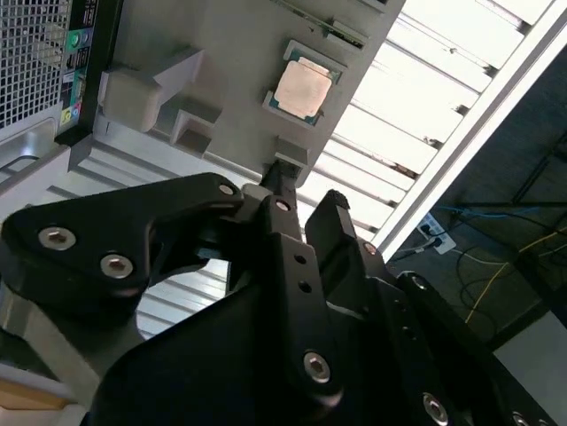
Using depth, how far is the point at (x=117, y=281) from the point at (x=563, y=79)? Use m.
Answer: approximately 1.383m
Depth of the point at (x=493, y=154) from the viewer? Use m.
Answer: approximately 1.180m
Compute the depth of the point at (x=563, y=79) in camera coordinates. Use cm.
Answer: approximately 104.9cm
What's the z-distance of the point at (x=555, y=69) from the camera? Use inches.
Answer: approximately 40.7in
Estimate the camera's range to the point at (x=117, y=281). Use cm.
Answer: approximately 6.6cm
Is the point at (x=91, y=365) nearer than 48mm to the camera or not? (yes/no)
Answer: no
